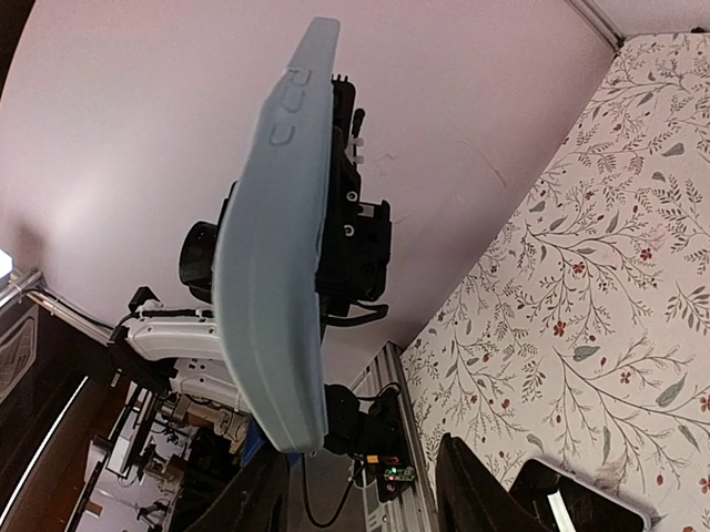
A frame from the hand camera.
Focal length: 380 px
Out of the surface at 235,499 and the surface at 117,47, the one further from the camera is the surface at 117,47.
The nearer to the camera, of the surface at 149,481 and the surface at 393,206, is the surface at 393,206.
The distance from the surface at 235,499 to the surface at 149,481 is 3739 mm.
